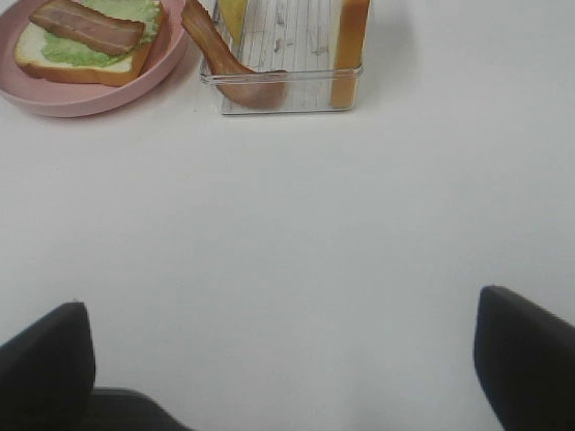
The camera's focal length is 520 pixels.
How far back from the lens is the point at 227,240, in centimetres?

Close to 38.4 centimetres.

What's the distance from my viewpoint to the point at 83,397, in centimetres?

Estimated at 11.4 centimetres.

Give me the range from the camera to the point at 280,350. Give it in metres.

The camera is 0.337 metres from the point at 280,350.

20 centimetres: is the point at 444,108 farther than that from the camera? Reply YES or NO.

YES

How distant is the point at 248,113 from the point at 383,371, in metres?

Estimated: 0.241 metres.

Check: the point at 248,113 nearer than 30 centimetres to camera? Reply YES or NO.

NO

